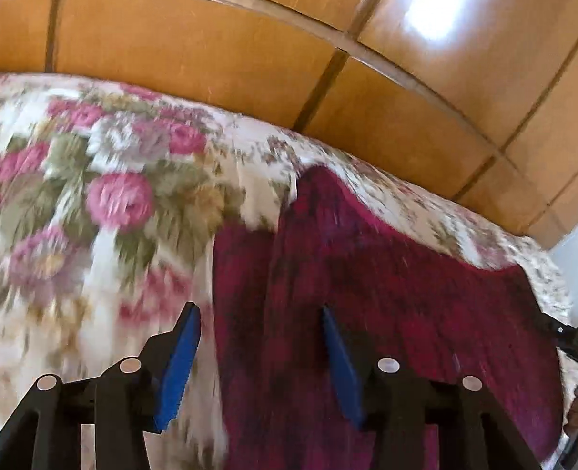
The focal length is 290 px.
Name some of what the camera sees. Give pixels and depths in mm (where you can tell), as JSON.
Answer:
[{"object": "dark red patterned garment", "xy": [380, 301]}, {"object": "floral bedspread", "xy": [23, 229], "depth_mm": 132}, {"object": "glossy wooden panelled wall", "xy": [261, 38], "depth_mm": 300}]

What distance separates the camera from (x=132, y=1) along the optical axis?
22.8 centimetres

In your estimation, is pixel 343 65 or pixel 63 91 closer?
pixel 63 91

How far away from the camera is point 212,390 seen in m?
0.140

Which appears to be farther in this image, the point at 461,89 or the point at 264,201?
the point at 461,89

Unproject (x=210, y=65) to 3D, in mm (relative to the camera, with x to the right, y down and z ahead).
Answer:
(-95, -216, 319)

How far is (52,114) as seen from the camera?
18.7 centimetres

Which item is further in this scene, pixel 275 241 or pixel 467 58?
pixel 467 58

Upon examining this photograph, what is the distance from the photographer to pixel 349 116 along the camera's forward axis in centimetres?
39.7

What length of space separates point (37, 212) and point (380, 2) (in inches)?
16.27

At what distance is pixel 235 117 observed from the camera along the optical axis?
1.074ft

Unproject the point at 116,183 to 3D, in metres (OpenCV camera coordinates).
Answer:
(-0.124, -0.038, 0.185)

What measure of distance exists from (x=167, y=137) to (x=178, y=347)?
20.3cm

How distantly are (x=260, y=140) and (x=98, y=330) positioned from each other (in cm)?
24.8

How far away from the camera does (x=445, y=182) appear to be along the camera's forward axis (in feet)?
1.694

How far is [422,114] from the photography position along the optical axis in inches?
15.70

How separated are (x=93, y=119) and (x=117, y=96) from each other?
65 mm

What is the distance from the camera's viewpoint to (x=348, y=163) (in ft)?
1.201
